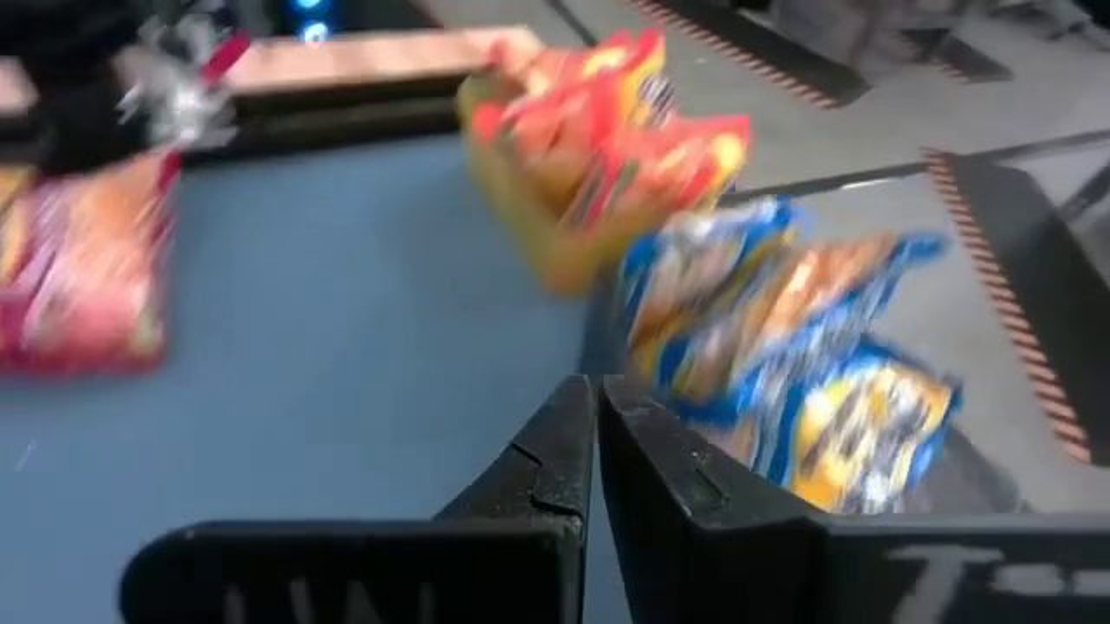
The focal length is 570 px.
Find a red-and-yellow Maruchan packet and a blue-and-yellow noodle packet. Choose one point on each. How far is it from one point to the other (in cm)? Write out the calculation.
Red-and-yellow Maruchan packet: pixel (665, 167), depth ≈ 31.3 cm
Blue-and-yellow noodle packet: pixel (691, 262), depth ≈ 26.7 cm
Difference in the image plane ≈ 5.7 cm
Depth difference = 31.3 - 26.7 = 4.6 cm
Total distance = √(difference in the image plane² + depth difference²) = √(5.7² + 4.6²) = 7.3 cm
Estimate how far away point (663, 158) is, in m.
0.312
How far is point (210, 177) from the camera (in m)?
0.406
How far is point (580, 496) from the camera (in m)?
0.063
